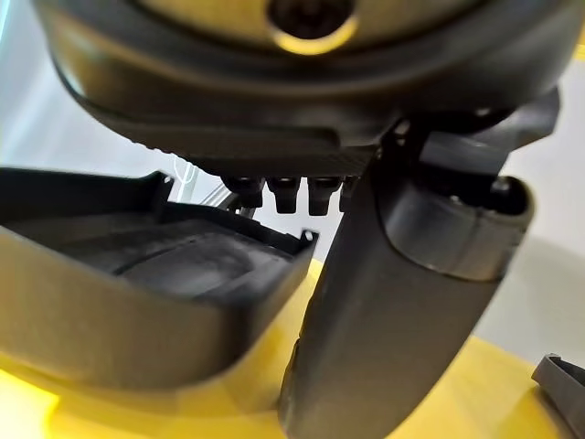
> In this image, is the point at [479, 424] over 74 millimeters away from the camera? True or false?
true
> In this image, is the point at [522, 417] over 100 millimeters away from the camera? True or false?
true
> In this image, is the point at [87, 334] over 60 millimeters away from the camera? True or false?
true
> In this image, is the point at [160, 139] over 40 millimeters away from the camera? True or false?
true
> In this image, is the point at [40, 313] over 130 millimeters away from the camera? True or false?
false
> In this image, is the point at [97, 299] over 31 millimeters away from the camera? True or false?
true
